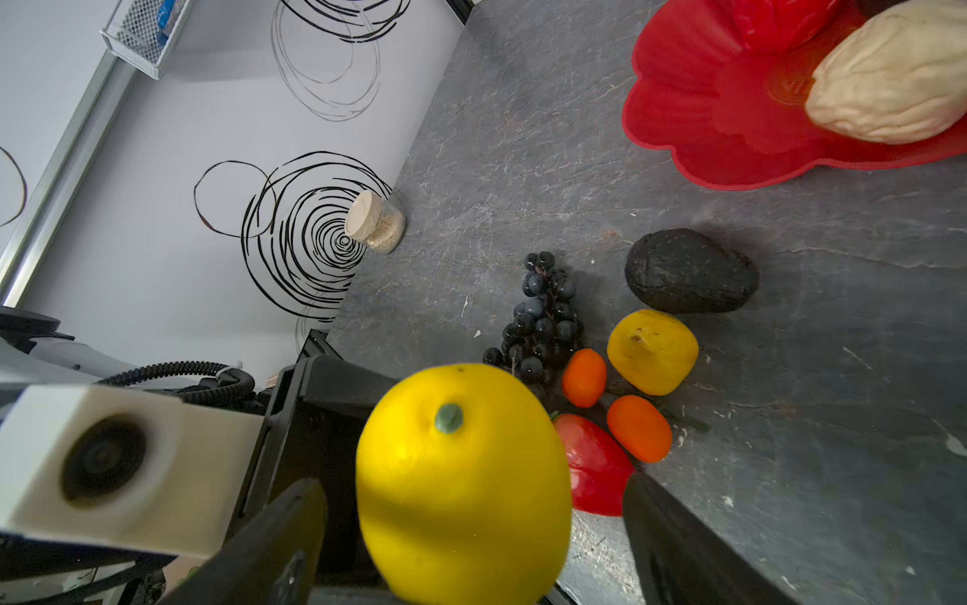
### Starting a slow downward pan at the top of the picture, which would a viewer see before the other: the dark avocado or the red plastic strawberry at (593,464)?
The dark avocado

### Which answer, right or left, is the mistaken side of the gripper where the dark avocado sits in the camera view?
Left

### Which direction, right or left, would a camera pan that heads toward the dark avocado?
Right

